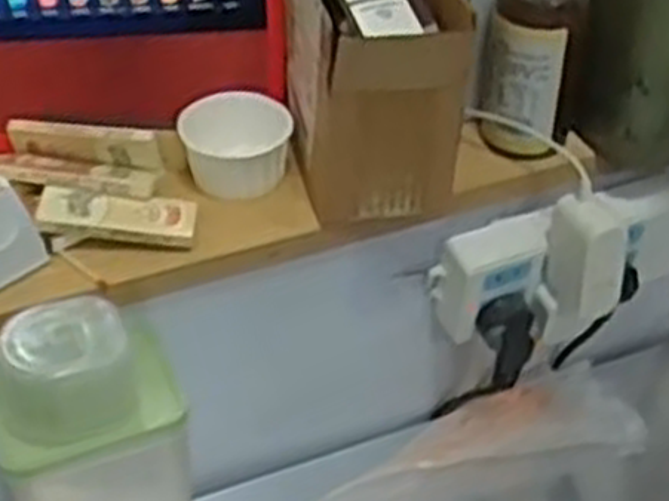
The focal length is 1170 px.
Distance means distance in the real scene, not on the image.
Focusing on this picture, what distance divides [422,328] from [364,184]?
0.14 metres

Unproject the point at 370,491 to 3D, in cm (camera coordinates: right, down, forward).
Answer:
(2.3, 15.6, 75.0)

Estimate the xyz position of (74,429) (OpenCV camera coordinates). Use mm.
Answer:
(-139, 96, 621)

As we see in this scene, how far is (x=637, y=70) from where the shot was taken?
696 millimetres

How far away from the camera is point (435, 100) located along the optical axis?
2.129ft

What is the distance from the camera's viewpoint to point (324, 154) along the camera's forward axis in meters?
0.67

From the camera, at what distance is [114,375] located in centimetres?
62.0

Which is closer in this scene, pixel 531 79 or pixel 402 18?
pixel 402 18

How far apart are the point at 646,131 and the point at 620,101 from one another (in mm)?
26

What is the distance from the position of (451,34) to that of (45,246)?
0.25 m

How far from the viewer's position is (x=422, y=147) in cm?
66.9

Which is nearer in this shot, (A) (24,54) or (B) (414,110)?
(B) (414,110)

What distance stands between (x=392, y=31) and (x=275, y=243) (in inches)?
5.63

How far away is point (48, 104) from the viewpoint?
728mm

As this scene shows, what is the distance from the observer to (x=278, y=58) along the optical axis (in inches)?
28.73

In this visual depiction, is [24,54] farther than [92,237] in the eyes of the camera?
Yes

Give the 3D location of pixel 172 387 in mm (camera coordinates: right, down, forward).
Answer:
(-89, 76, 640)

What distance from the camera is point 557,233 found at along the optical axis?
719mm

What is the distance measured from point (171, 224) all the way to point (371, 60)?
0.479 ft

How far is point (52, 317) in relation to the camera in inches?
23.63

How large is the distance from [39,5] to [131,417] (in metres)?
0.26
